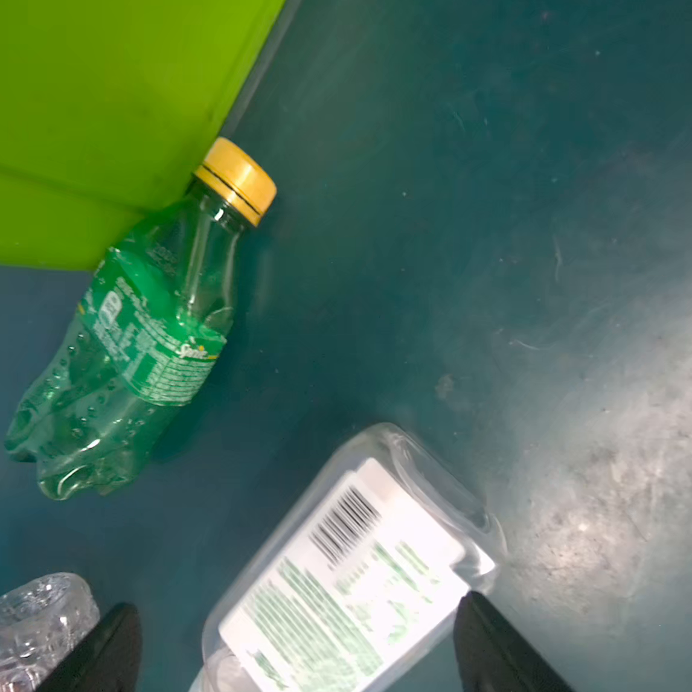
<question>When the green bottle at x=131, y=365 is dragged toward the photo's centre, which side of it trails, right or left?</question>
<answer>Left</answer>
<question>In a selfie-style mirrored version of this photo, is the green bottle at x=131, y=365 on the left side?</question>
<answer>No</answer>
